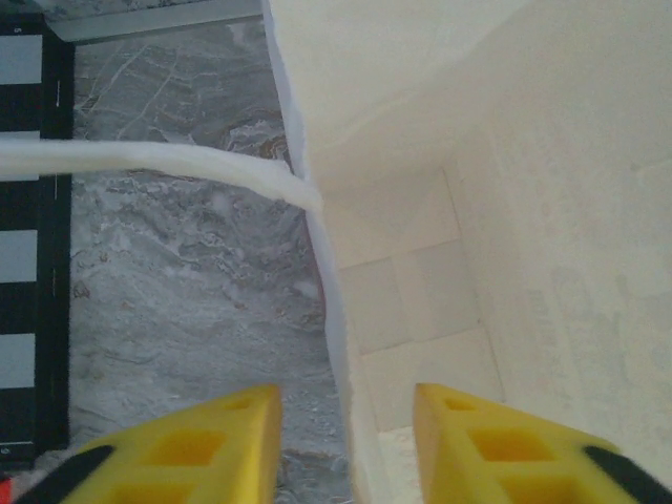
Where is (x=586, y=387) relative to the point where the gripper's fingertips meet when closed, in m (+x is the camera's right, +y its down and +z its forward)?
(0.126, 0.035, 0.119)

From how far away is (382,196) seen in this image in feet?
1.18

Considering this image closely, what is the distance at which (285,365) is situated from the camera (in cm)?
34.9

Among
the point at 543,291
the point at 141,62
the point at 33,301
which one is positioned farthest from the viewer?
the point at 141,62

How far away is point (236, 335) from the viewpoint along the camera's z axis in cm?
35.1

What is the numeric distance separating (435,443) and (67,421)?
1.243ft

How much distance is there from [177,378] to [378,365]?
0.17m

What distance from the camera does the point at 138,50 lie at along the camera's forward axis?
37.3 cm

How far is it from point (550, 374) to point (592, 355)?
0.167 feet

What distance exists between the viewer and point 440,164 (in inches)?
13.67

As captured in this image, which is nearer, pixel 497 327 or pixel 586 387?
pixel 586 387

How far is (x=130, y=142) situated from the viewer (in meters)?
0.36

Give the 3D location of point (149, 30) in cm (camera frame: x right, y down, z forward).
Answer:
(-17.7, -20.5, 37.7)

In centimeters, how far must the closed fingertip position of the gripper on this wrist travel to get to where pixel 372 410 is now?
26.8

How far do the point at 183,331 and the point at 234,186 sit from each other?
0.435 feet

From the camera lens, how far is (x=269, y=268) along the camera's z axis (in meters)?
0.36

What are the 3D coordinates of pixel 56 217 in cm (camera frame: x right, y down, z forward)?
(-23.4, -2.9, 33.5)

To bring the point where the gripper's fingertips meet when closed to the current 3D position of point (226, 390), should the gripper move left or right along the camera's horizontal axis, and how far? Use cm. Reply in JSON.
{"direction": "left", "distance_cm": 9.8}

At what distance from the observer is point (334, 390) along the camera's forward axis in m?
0.35

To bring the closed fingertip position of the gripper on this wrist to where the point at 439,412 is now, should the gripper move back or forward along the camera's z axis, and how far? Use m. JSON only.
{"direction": "back", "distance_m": 0.018}

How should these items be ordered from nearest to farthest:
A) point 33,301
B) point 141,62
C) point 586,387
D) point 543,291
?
1. point 586,387
2. point 543,291
3. point 33,301
4. point 141,62

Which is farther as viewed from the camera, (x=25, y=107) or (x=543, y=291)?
(x=25, y=107)

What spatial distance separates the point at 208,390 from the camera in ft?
1.14

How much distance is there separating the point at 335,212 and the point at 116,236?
0.633 ft

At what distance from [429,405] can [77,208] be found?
38.2 centimetres

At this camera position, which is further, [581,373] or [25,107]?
[25,107]

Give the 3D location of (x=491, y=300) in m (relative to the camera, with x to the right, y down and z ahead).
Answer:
(0.120, 0.038, 0.327)
